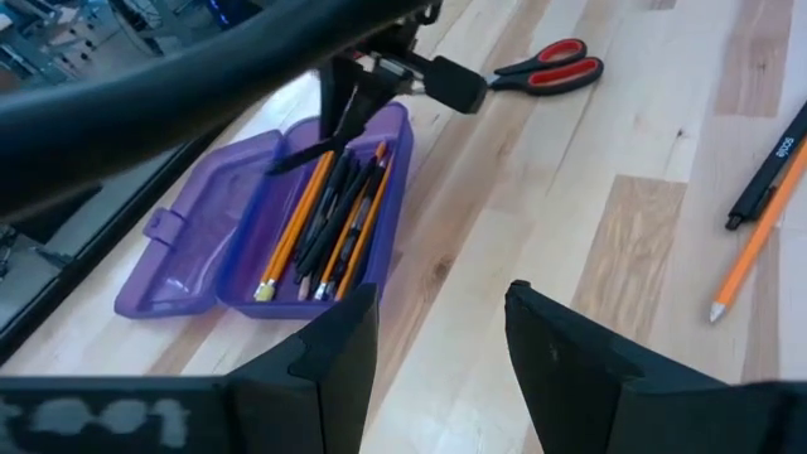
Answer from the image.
Prompt: Along the line the hand is pointing, how far ahead of the fingertips does the black pen @ <752, 202> lie? I need it in inches. Roughly is fine. Spell it out.
Response: six inches

Prompt: For the next grasp on the black pen @ <752, 202>, shift left or shift right?
Response: right

Prompt: Figure out whether the orange pencil @ <735, 278> lies left or right of the hand.
Response: right

Prompt: Would a 2.8 inches advance of the TCP along its approach vector fall short of the orange pencil @ <735, 278>?
Response: yes

Prompt: Find: distance between gripper tips and the scissors @ <559, 71>. I need it in inches. Roughly is fine. Spell it out.
Response: fourteen inches

